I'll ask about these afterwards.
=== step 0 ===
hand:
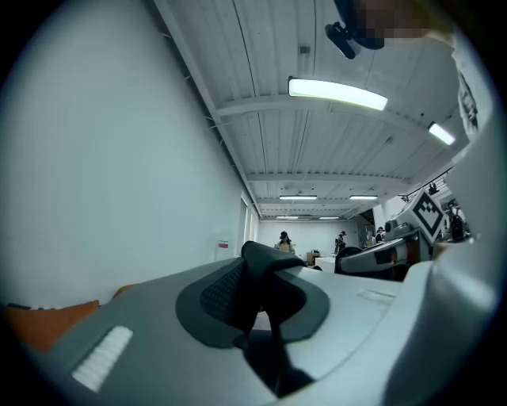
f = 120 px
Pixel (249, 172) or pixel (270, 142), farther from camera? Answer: Pixel (249, 172).
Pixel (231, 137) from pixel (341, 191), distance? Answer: 13.6 feet.
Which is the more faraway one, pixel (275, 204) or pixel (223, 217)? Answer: Pixel (275, 204).
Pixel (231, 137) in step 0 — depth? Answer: 6.7 feet.
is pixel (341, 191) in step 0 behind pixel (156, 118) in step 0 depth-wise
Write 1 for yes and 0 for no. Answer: 1
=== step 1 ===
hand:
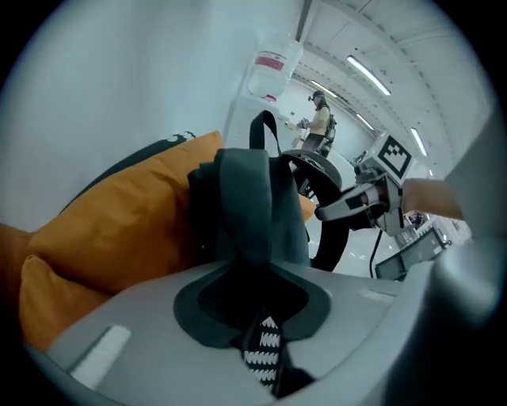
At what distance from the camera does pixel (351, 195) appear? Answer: 0.5 feet.
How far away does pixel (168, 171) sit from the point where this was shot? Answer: 0.6 feet.
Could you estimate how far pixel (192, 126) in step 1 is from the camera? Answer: 1.4 feet.
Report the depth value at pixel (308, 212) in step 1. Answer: 1.9 feet.
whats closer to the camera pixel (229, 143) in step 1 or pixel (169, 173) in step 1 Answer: Pixel (169, 173) in step 1.
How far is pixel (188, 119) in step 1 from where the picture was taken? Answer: 1.3 feet.
